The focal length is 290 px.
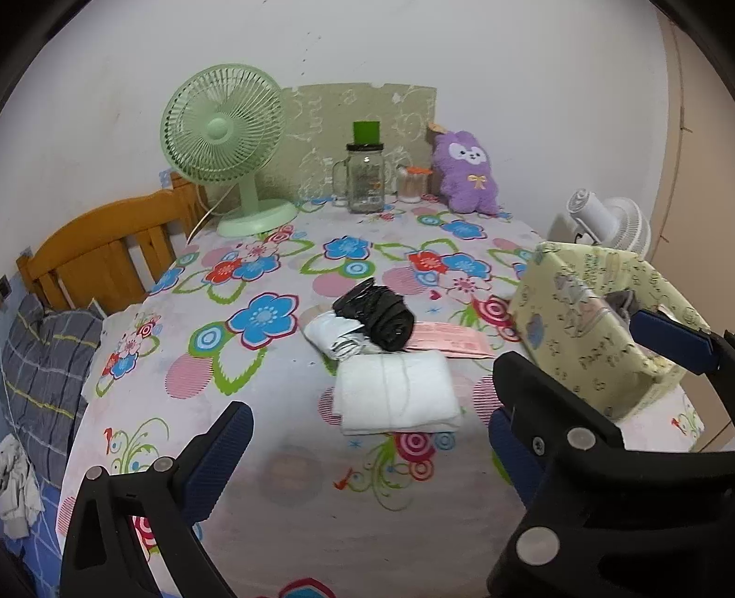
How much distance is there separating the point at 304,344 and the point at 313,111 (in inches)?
21.35

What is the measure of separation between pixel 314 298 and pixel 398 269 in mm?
119

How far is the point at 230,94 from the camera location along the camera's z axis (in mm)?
313

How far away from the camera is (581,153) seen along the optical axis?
2.065 ft

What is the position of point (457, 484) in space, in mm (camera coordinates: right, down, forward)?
(61, 122, 155)

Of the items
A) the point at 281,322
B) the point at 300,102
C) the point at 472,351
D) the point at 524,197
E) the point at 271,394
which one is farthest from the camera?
the point at 524,197

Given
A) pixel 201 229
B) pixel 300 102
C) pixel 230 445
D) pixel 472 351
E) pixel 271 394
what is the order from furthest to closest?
pixel 201 229 > pixel 300 102 > pixel 472 351 > pixel 271 394 > pixel 230 445

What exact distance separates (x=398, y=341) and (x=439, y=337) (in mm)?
57

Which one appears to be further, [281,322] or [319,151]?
[319,151]

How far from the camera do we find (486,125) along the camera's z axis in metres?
0.590

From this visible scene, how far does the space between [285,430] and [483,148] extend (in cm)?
75.0

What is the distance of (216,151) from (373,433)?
445mm

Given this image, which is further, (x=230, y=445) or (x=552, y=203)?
(x=552, y=203)

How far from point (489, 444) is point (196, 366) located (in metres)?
0.272

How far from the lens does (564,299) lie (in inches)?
7.40

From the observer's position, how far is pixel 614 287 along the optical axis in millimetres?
257

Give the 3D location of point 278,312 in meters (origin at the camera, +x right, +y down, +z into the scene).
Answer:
(-0.099, 0.015, 0.308)

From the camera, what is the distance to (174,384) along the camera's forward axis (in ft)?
0.731

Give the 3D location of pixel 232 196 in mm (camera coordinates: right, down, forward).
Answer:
(-327, -257, 614)

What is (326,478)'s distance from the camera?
0.536ft

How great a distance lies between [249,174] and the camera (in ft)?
1.409

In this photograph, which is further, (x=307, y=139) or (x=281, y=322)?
(x=307, y=139)

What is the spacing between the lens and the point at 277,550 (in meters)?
0.119
